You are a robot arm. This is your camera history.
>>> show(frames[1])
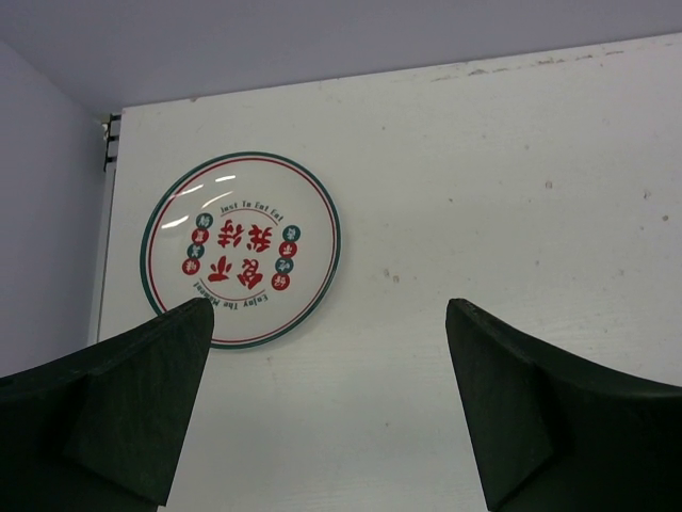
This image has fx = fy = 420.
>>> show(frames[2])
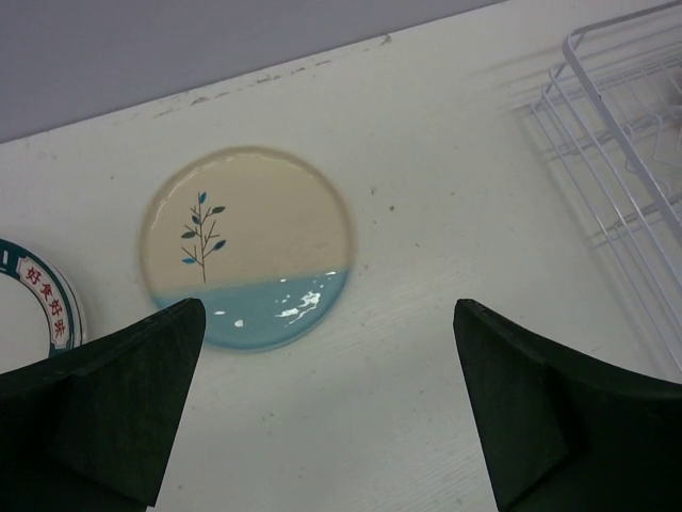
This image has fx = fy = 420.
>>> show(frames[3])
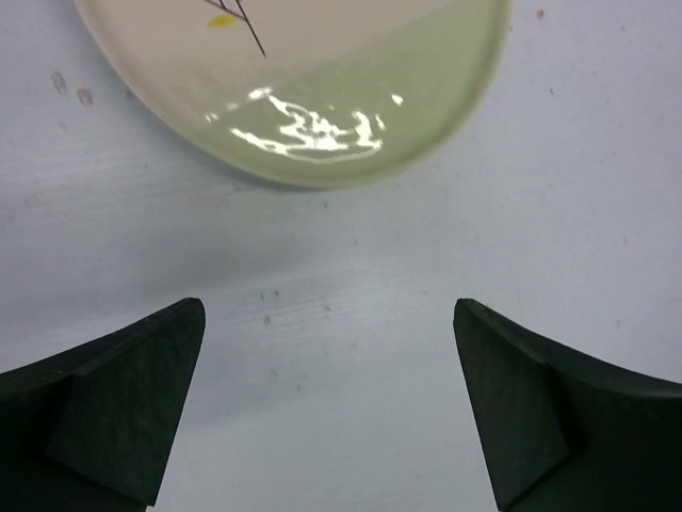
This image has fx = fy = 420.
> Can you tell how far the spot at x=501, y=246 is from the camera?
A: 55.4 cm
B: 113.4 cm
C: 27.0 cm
C
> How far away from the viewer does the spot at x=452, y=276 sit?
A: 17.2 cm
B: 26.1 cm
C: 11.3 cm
B
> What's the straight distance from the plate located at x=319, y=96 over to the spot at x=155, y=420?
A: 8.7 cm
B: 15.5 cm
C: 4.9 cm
B
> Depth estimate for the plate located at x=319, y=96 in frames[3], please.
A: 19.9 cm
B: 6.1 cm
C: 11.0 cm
A
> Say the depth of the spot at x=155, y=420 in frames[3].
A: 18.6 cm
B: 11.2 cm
B
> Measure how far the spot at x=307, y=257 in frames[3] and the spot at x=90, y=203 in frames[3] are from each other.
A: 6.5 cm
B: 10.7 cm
B
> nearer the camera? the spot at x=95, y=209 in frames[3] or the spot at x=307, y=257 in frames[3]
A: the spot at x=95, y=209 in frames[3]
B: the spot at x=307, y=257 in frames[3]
A
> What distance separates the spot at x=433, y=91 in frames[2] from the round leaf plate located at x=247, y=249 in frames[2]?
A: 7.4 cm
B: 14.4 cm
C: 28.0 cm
C
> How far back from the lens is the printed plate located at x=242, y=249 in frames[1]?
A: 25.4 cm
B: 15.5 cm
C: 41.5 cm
C
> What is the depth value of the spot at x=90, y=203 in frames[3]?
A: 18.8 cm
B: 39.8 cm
A
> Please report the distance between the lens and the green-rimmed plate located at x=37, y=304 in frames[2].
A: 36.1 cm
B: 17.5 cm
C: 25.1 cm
A
